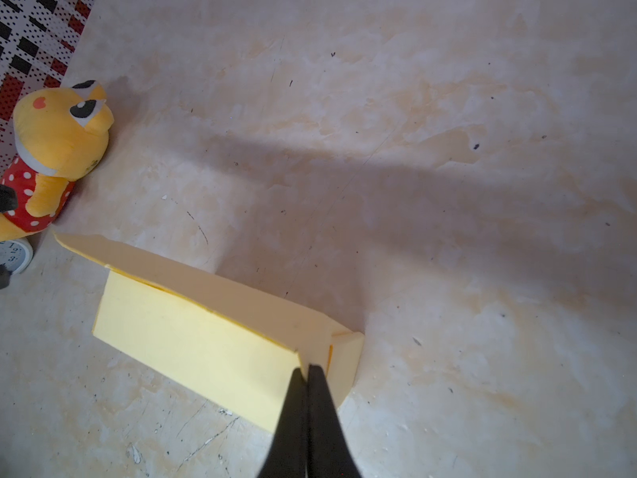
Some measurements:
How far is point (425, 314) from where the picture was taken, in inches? About 7.9 in.
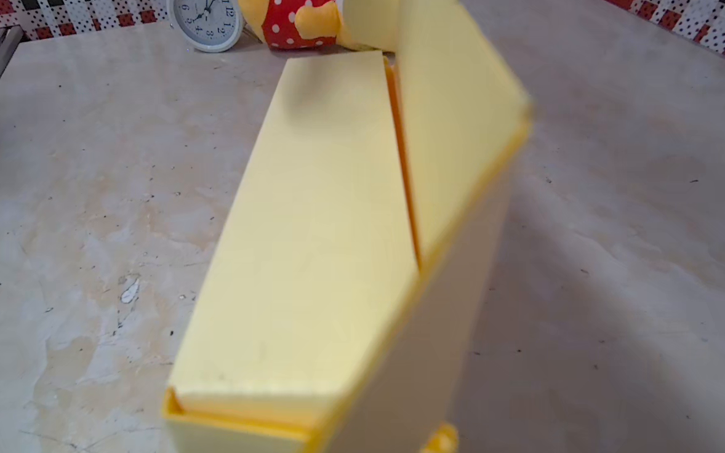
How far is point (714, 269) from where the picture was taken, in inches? About 10.6 in.
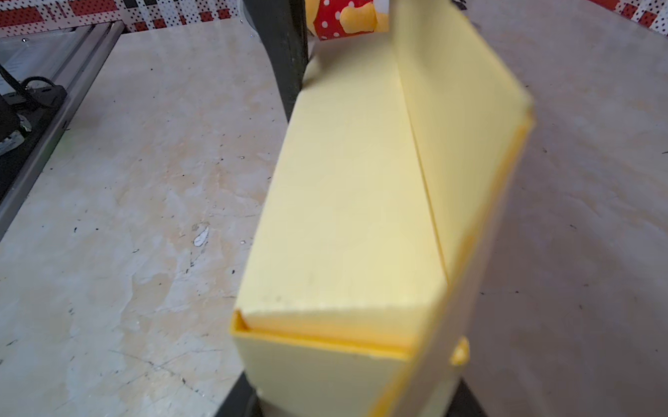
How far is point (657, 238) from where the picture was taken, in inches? About 8.7 in.
